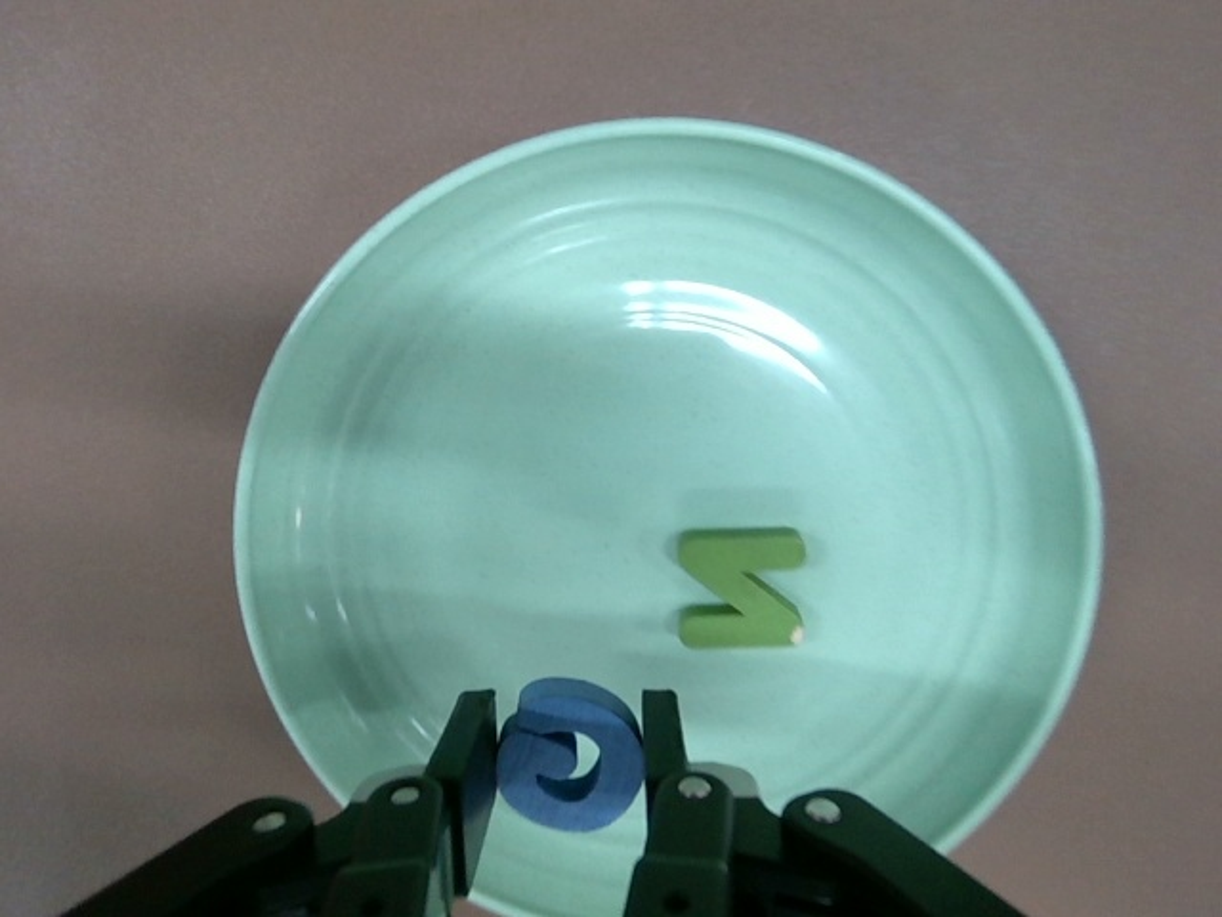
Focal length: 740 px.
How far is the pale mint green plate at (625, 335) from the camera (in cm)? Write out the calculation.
Physical size ≈ 19.0 cm
Opposite edges: (249, 438), (1099, 506)
Size in pixels = √((1099 − 249)² + (506 − 438)²) = 853 px
Depth = focal length × physical size / size in pixels = 740 × 19.0 / 853 = 16.5 cm
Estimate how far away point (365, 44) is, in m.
0.172
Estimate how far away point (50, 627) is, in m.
0.204
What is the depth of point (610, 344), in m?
0.179
